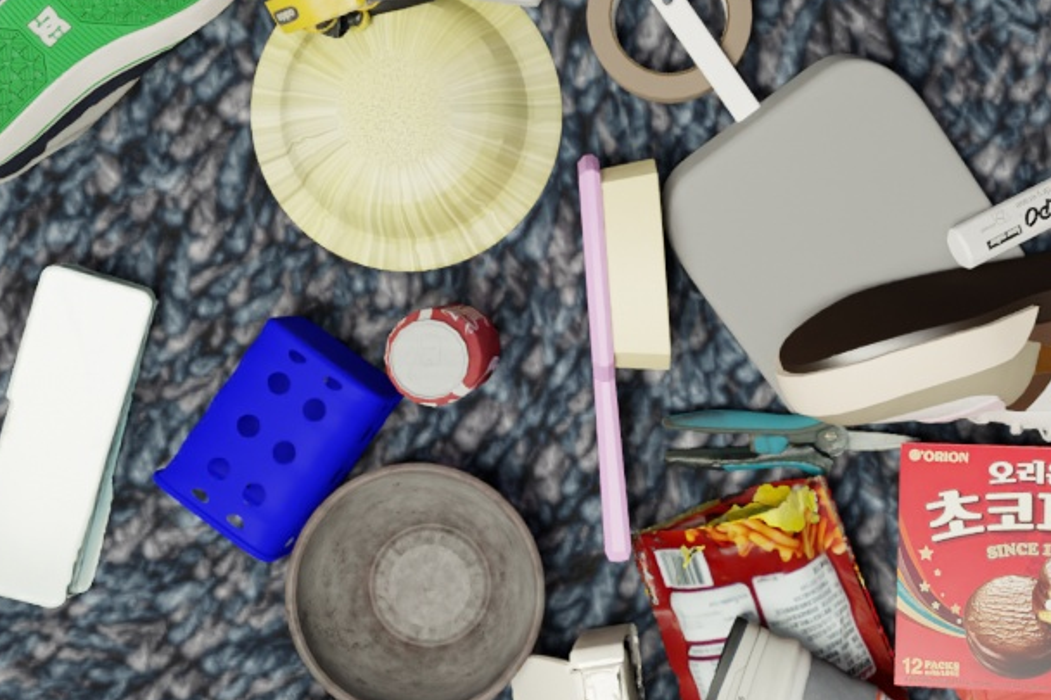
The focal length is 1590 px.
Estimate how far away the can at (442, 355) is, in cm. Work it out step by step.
Edge pixels: (384, 354), (500, 354)
True span ≈ 6.6 cm
Span in pixels = 500 - 384 = 116 px
Distance = focal length * true span / span in pixels = 1590 * 6.6 / 116 = 90.5 cm
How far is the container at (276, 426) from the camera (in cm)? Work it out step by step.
Edge pixels: (345, 345), (210, 527)
True span ≈ 13.0 cm
Span in pixels = sqrt((345 - 210)^2 + (527 - 345)^2) = 227 px
Distance = focal length * true span / span in pixels = 1590 * 13.0 / 227 = 91.1 cm
